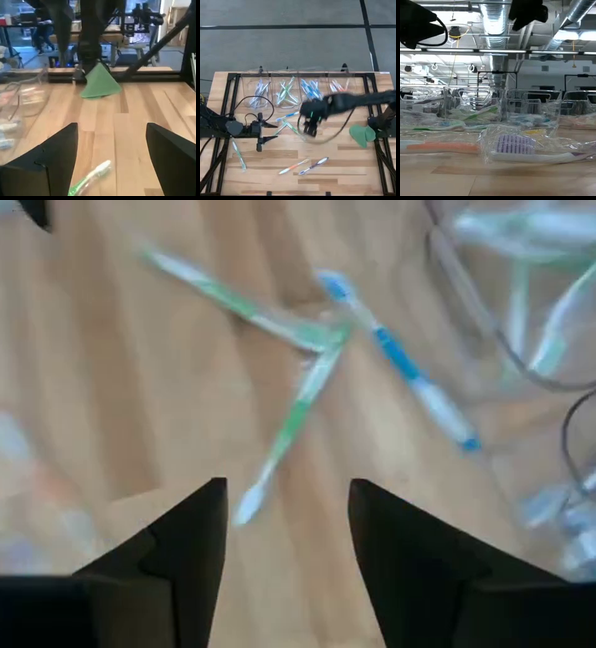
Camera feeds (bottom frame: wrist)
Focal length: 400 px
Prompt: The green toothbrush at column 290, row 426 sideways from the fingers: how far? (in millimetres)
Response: Right by 21 mm

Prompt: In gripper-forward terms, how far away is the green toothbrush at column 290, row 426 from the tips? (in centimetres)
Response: Approximately 20.7 cm

